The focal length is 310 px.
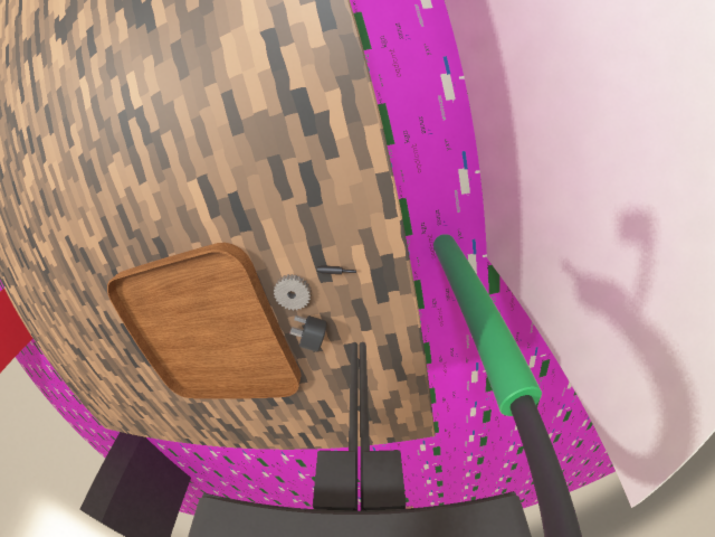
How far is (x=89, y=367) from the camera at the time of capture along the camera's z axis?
21.58 inches

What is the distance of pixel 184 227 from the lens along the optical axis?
14.52 inches

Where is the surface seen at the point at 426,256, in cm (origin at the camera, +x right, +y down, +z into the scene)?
(27.1, -4.6, 118.7)

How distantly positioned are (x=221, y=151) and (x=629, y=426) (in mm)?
763

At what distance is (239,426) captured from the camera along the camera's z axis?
0.582 m

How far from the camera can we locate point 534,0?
1.114 ft

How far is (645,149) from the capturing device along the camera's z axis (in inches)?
10.00

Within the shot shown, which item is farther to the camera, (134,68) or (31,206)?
(31,206)

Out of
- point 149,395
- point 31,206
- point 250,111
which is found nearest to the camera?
point 250,111

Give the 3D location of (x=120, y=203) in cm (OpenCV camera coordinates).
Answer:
(-35.2, -9.7, 35.1)

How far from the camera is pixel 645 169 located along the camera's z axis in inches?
10.47

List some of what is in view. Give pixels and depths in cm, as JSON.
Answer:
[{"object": "gear", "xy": [294, 286], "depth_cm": 39.1}, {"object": "tray", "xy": [207, 324], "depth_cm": 44.2}, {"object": "plug", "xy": [333, 270], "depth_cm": 38.1}]

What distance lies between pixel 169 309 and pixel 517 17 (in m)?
0.865

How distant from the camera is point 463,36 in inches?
28.76

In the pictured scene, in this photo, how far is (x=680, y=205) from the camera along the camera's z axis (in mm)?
214

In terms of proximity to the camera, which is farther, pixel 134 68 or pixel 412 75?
pixel 412 75

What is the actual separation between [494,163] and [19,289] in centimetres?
144.0

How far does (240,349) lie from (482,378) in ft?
4.746
